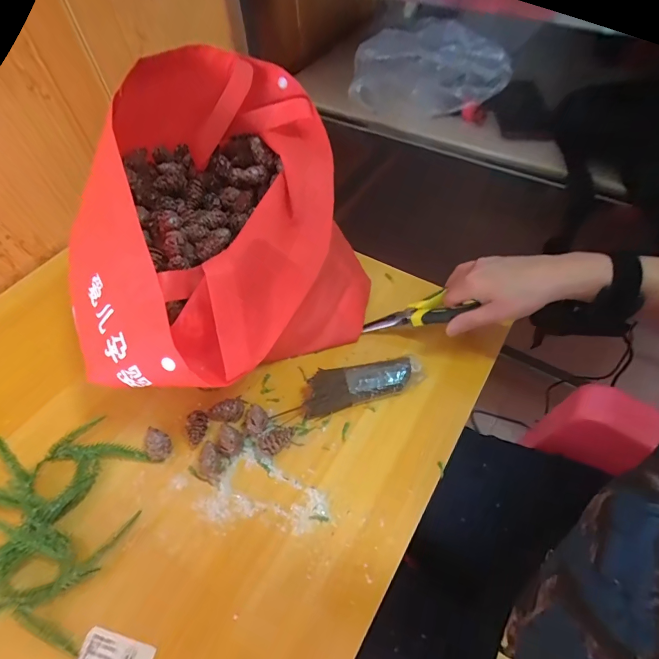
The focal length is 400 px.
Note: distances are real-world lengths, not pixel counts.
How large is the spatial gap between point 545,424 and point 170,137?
595 mm

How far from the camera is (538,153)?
1.940ft

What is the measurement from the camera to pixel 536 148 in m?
0.597

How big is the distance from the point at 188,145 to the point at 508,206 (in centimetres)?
51.4

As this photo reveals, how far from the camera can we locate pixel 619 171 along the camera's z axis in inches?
22.54

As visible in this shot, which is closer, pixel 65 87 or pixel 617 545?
pixel 617 545

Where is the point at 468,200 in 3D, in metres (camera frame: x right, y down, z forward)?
(0.250, -0.232, 0.715)

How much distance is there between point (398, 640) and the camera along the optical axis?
1.143ft

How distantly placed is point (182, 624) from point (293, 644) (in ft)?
0.300

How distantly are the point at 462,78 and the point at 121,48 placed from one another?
1.604ft

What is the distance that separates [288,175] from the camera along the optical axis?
416mm

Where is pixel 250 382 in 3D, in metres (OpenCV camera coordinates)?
(-0.089, 0.060, 0.446)

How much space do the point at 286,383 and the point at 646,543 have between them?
0.325 meters

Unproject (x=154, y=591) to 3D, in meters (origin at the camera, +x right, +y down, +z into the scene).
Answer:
(-0.147, 0.220, 0.334)

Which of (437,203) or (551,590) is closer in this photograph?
(551,590)

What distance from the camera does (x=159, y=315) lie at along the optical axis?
1.005 ft

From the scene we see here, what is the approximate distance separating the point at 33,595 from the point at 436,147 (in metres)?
0.714

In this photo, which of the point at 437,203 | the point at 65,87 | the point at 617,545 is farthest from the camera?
the point at 437,203

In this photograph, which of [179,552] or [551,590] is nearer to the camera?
[551,590]

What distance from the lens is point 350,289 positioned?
446 mm

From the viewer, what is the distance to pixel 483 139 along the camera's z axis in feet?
2.013

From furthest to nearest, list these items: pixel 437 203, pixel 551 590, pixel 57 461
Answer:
pixel 437 203 → pixel 57 461 → pixel 551 590

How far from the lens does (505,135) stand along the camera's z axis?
60.4 centimetres
